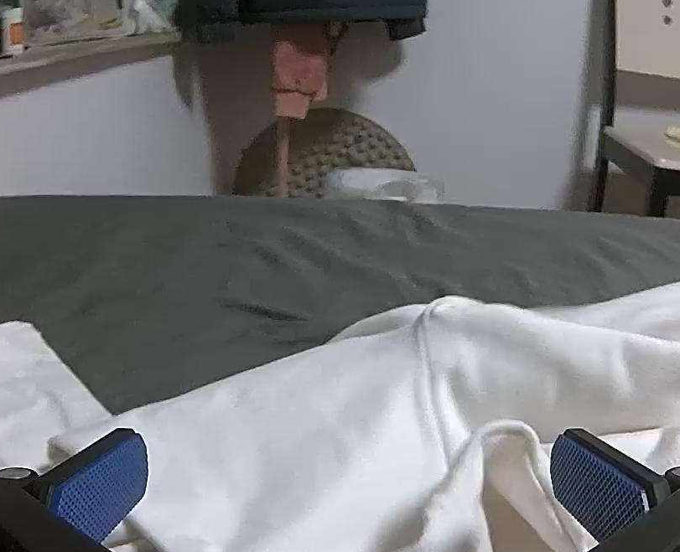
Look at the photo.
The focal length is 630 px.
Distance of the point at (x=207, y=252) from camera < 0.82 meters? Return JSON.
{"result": true}
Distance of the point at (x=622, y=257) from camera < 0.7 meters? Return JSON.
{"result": true}
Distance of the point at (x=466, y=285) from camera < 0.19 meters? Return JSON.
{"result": false}
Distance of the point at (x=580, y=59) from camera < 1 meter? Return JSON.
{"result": false}
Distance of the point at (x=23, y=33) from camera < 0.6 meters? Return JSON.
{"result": false}
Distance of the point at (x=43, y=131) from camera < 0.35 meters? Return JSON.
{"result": false}
